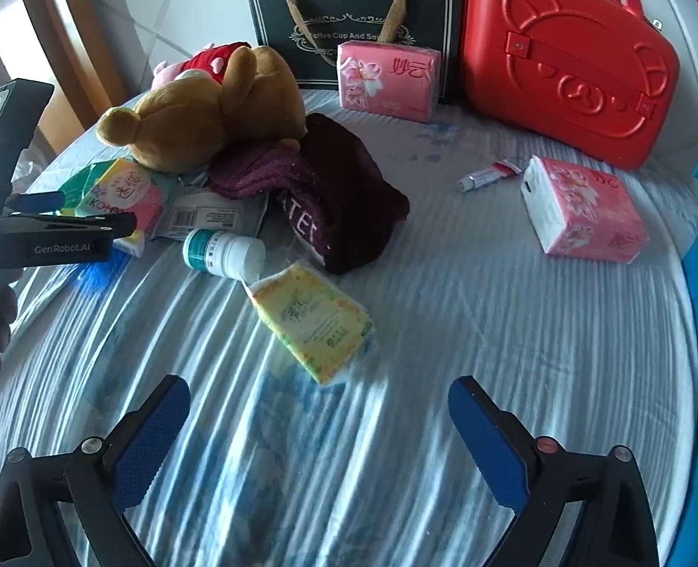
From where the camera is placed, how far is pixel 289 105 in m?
0.248

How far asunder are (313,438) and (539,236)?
0.807 ft

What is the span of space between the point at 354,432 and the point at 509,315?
137 millimetres

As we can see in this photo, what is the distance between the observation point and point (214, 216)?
0.805 ft

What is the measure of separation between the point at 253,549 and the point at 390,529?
0.083m

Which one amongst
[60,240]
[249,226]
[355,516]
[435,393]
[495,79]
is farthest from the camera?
[495,79]

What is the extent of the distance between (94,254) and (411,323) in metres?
0.205

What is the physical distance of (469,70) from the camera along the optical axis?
0.969ft

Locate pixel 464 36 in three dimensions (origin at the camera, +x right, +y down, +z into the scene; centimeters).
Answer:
(15.1, -30.2, 27.9)

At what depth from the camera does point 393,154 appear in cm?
30.8

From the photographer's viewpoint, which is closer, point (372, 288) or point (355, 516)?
point (355, 516)

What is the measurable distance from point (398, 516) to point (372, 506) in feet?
0.058

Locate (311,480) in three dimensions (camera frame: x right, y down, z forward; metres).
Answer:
(-0.020, 0.116, 0.158)

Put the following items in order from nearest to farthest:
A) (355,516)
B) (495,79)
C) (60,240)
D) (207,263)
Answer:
(60,240), (355,516), (207,263), (495,79)

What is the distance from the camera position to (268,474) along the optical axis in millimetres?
160

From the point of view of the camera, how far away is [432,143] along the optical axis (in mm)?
319

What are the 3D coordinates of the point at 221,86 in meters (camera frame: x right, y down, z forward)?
(-0.108, -0.175, 0.221)

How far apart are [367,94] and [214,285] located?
11.18 inches

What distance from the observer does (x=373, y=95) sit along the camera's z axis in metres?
0.330

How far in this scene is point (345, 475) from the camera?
0.526 feet

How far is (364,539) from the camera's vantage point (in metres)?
0.138

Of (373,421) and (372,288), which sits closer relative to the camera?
(373,421)
